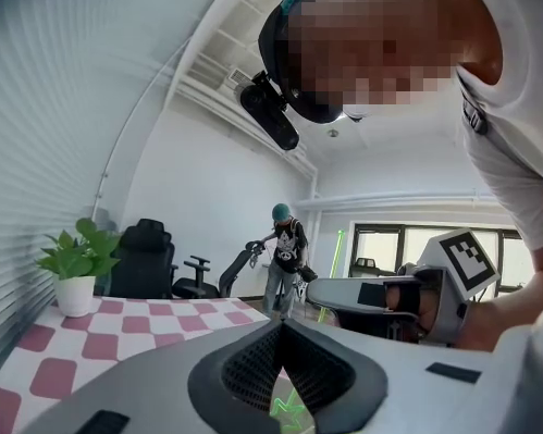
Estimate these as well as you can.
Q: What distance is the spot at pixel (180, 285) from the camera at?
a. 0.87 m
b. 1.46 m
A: b. 1.46 m
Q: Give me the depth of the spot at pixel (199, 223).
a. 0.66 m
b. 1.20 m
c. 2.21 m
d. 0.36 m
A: c. 2.21 m
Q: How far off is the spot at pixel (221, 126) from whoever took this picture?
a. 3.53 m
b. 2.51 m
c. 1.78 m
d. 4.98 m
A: b. 2.51 m
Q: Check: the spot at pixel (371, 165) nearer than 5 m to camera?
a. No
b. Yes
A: b. Yes
